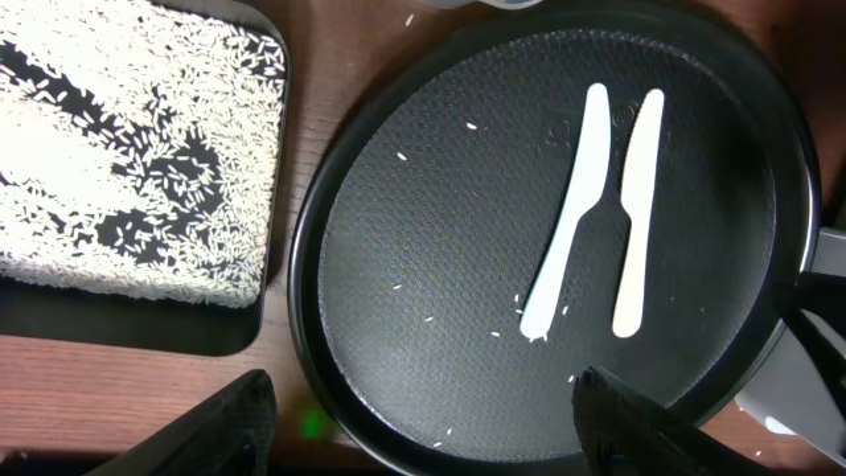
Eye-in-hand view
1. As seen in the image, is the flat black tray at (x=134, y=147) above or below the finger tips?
In the image, the flat black tray at (x=134, y=147) is above the finger tips.
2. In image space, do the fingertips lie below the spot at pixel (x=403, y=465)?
No.
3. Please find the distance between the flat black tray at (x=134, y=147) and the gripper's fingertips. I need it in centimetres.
22.6 cm, roughly.
